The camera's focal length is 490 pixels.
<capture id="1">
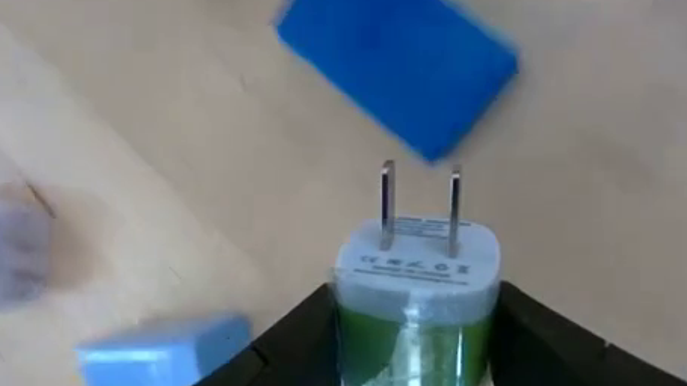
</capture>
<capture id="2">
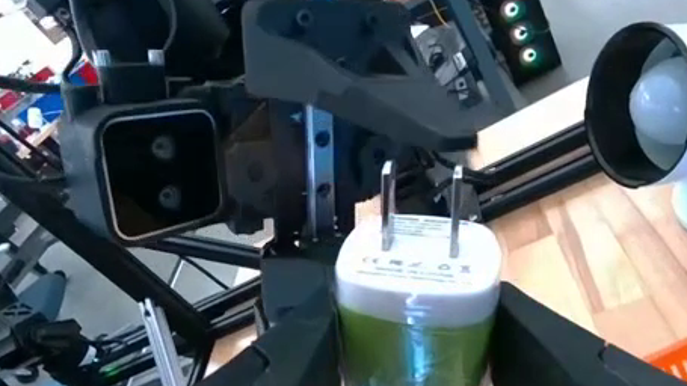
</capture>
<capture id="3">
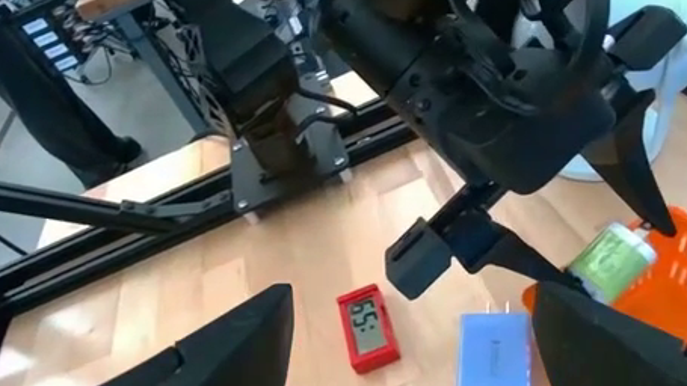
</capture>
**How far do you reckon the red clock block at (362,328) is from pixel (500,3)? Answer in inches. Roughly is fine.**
10 inches

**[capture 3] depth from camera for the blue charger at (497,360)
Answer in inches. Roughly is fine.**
11 inches

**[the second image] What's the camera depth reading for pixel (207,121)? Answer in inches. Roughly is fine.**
7 inches

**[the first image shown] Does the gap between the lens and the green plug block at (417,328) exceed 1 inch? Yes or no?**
Yes

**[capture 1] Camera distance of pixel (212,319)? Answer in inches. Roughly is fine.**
7 inches

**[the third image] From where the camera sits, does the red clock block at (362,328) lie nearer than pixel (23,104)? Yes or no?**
Yes

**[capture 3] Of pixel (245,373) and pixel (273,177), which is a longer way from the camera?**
Pixel (273,177)

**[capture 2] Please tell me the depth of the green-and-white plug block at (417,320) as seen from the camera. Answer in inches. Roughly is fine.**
3 inches

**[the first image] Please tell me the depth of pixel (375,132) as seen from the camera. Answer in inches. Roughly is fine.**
6 inches

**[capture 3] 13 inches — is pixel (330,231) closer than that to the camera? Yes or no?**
No

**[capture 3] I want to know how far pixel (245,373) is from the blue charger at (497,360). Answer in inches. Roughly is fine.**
10 inches

